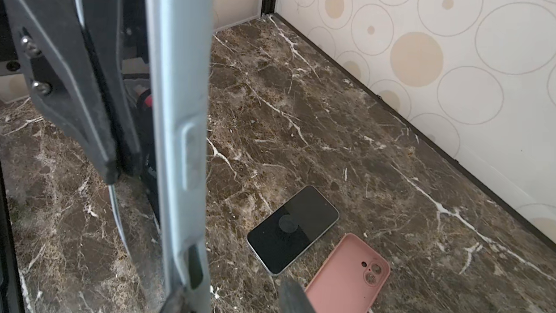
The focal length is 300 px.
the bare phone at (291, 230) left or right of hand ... right
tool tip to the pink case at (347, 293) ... 39.6 centimetres
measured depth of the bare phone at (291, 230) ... 46.3 centimetres
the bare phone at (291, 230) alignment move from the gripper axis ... 9.0 centimetres to the right; 25.6 centimetres down
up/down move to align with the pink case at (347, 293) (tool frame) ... 29.4 centimetres down
